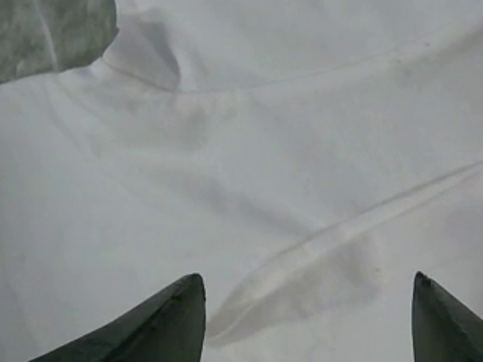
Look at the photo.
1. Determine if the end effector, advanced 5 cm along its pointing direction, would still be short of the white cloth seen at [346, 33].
yes
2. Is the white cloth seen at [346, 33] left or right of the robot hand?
Right for the white cloth seen at [346, 33].
